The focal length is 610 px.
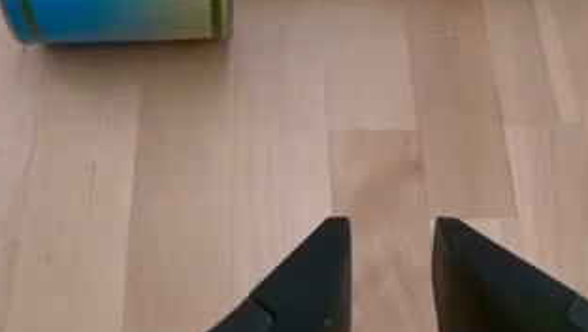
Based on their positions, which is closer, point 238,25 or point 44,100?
point 44,100

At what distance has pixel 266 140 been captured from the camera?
30.7 cm

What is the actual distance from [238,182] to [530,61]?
17.8 cm

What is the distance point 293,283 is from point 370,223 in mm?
219

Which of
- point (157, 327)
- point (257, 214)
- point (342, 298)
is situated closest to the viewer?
point (342, 298)

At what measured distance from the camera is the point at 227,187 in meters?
0.296

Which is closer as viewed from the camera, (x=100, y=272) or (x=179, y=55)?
(x=100, y=272)

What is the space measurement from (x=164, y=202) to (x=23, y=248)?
6.3 centimetres

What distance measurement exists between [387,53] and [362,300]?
0.134 meters

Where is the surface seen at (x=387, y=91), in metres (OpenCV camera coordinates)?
(0.050, -0.039, 0.323)

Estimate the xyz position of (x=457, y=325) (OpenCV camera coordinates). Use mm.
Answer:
(24, 24, 90)

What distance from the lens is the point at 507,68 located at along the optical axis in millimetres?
335

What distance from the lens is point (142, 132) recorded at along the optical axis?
30.3 cm

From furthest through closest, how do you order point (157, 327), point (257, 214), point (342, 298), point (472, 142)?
point (472, 142) > point (257, 214) > point (157, 327) > point (342, 298)

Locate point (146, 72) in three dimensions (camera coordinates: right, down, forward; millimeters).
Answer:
(-74, -47, 316)

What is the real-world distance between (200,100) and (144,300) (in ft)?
0.330

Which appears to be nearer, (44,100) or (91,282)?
(91,282)

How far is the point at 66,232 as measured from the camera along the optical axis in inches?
11.10

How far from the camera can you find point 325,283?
7.9 cm

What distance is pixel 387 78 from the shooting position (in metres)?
0.326

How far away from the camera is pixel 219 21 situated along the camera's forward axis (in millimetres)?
290

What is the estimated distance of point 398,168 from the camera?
1.005ft

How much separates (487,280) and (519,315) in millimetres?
10
